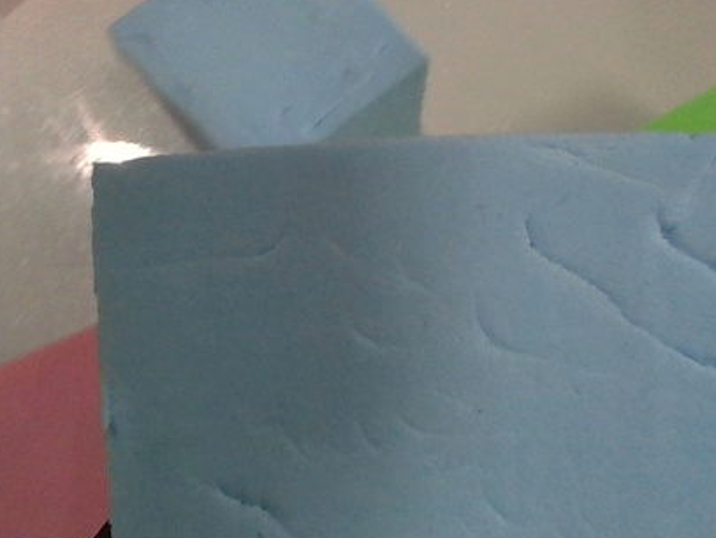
Depth reading at pixel x=590, y=268? Use mm. -> 62 mm.
Depth check: is pixel x=11, y=203 in front of pixel x=713, y=299 from the camera's point of view? Write 1 for yes and 0 for no. -> 0
Estimate the true distance between pixel x=94, y=30 and pixel x=310, y=352. Use mm. -> 226 mm.
